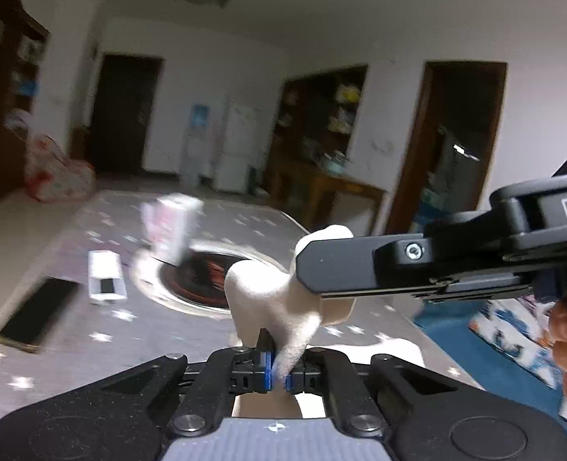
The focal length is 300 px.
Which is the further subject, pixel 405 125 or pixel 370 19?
pixel 370 19

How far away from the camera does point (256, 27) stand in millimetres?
4193

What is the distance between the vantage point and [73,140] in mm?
3261

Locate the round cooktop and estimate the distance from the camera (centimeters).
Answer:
[203,278], 52.5 centimeters

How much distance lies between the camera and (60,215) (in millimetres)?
2249

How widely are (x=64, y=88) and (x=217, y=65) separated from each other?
7.798ft

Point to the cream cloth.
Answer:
(276, 302)

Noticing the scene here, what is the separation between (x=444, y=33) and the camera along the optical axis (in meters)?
1.959

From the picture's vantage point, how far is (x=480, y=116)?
7.525 ft

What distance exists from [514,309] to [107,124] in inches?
200.12

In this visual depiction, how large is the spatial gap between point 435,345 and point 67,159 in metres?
4.082

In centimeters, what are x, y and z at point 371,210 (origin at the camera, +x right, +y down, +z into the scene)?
(81.8, -19.2, 275.4)

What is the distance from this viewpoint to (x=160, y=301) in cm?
41.5

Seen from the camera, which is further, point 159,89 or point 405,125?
point 159,89

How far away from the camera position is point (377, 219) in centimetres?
267.8

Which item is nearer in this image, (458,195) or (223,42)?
(458,195)

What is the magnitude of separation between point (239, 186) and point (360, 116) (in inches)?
91.50

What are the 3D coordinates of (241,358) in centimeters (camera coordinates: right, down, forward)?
(-1.5, 4.5, 10.0)

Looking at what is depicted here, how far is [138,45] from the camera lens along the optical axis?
11.939 ft

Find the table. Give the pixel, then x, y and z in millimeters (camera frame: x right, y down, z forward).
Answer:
(73,237), at (-450, 3, 537)
